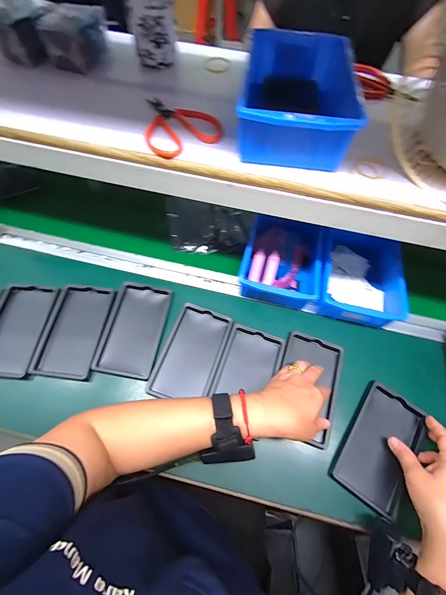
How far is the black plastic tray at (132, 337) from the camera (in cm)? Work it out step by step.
Opposite edges: (146, 286), (119, 375)
Physical span across the view ≈ 15.9 cm
Apparent span = √((146 - 119)² + (375 - 286)²) = 93 px
Focal length ≈ 270 px
Distance from the camera = focal length × physical span / apparent span = 270 × 15.9 / 93 = 46.2 cm
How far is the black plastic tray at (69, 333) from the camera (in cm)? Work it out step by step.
Opposite edges: (89, 287), (59, 378)
Physical span across the view ≈ 16.1 cm
Apparent span = √((89 - 59)² + (378 - 287)²) = 96 px
Distance from the camera = focal length × physical span / apparent span = 270 × 16.1 / 96 = 45.3 cm
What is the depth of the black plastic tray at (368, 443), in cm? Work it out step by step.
Opposite edges: (405, 400), (359, 499)
Physical span across the view ≈ 16.1 cm
Apparent span = √((405 - 359)² + (499 - 400)²) = 109 px
Distance from the camera = focal length × physical span / apparent span = 270 × 16.1 / 109 = 39.9 cm
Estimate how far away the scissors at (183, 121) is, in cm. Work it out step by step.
Opposite edges: (144, 132), (223, 132)
Physical span across the view ≈ 10.3 cm
Apparent span = 223 - 144 = 79 px
Distance from the camera = focal length × physical span / apparent span = 270 × 10.3 / 79 = 35.2 cm
